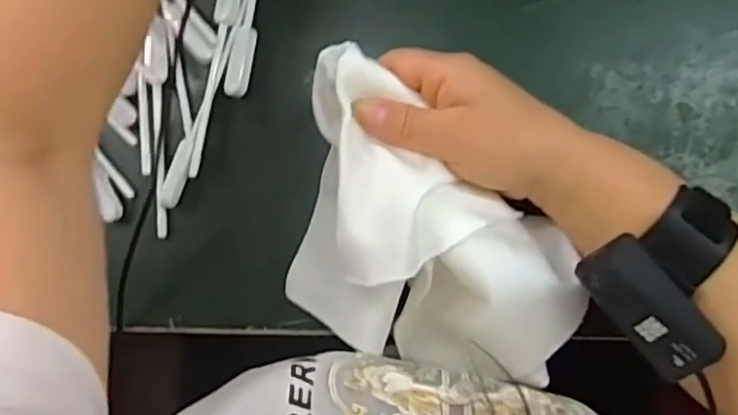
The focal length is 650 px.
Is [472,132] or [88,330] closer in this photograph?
[88,330]

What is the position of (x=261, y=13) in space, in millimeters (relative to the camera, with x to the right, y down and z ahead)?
(-70, -127, 421)

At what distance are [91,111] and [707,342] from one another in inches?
11.78

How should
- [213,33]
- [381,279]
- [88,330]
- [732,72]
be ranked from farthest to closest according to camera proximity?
1. [213,33]
2. [732,72]
3. [381,279]
4. [88,330]

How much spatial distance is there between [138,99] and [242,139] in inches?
2.93

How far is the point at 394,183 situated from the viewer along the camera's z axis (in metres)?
0.325

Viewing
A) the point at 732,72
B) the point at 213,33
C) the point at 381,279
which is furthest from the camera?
the point at 213,33

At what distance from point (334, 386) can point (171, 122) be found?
20.9cm

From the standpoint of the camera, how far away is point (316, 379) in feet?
1.083

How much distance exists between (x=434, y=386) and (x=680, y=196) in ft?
0.518

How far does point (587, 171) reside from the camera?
32.5cm

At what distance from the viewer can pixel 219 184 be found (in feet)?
1.388

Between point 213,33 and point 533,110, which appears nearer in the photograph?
point 533,110

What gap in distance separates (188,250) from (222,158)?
0.212 ft

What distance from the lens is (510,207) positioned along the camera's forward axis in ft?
1.162

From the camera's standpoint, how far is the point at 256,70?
415mm

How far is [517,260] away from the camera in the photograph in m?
0.331

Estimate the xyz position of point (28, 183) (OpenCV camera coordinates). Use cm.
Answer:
(-14.0, -1.0, 26.6)

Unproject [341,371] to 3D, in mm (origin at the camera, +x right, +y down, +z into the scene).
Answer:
(-15, 86, 340)

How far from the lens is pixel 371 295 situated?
367 mm

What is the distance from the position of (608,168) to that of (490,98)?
0.068 m

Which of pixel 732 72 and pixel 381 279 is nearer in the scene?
pixel 381 279

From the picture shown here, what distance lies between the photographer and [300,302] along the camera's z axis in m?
0.387
